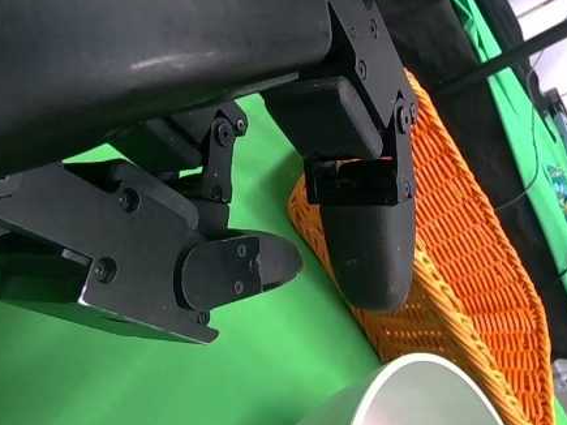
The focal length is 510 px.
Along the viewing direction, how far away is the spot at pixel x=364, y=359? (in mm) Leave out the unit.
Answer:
362
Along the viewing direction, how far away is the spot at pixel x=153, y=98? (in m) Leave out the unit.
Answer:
0.073
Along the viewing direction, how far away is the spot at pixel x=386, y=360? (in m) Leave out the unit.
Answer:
0.373
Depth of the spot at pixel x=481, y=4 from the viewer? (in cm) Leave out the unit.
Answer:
96.3
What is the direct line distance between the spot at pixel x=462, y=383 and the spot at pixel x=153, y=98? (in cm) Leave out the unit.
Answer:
25.4
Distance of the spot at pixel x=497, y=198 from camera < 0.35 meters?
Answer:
Nope.
